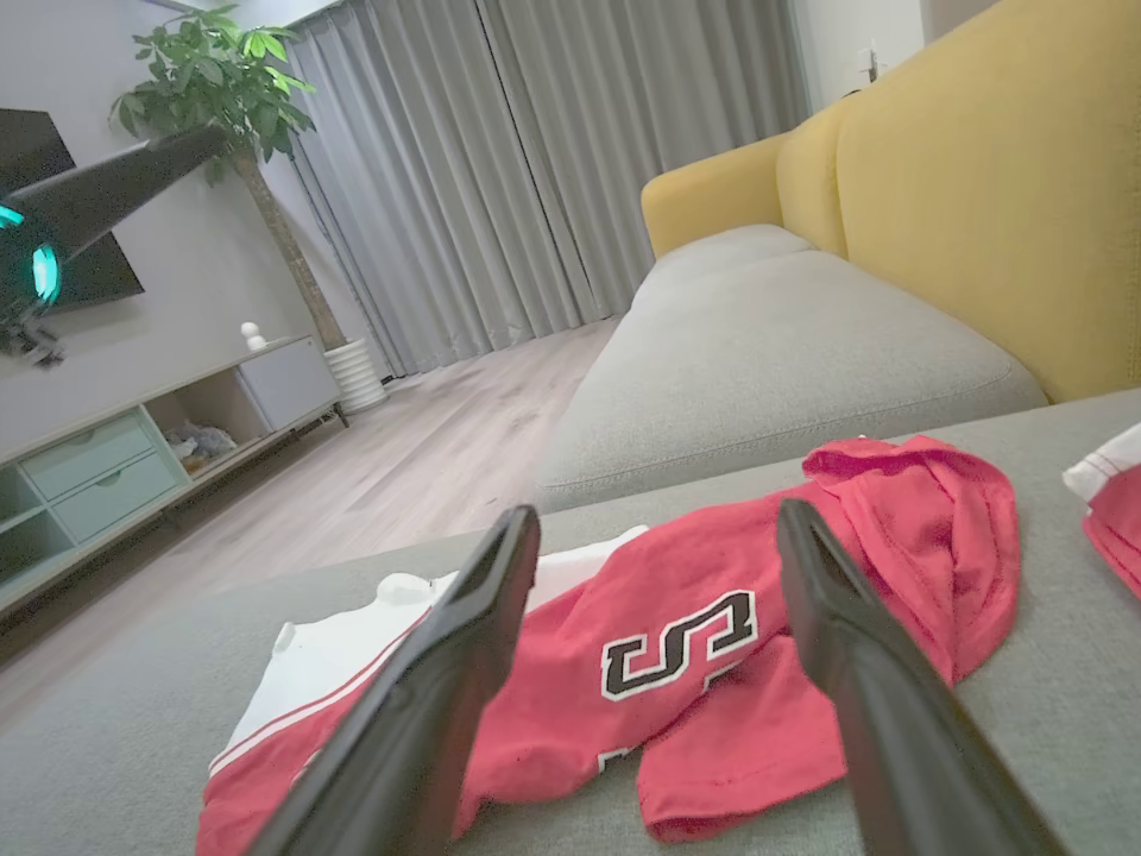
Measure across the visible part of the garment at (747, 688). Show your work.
Real size: about 12.1 cm
Endpoints: (668, 524), (799, 794)
Size in pixels = sqrt((799 - 668)^2 + (794 - 524)^2) = 300 px
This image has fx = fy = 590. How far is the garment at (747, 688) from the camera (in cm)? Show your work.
Depth = focal length * real size / size in pixels = 590 * 12.1 / 300 = 23.8 cm
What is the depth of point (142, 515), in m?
1.917
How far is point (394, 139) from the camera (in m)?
3.304
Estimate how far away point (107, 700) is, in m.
0.409
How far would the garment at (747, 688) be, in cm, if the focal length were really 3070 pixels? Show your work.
Depth = focal length * real size / size in pixels = 3070 * 12.1 / 300 = 123.8 cm
